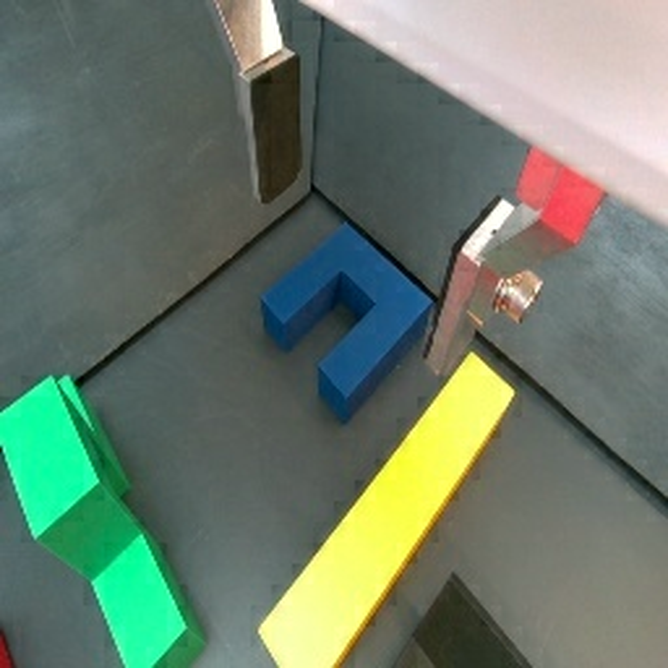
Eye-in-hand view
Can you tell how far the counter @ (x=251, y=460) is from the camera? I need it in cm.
30.0

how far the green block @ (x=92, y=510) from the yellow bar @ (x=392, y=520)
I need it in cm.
16.1

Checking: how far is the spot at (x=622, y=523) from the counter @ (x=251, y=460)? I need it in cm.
26.1

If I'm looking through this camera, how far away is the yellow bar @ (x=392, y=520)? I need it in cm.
24.3

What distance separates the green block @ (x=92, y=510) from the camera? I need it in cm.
19.5

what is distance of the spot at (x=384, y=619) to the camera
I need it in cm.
25.2

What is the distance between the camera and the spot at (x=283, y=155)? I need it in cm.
16.4

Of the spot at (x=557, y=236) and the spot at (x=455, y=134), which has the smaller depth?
spot at (x=557, y=236)

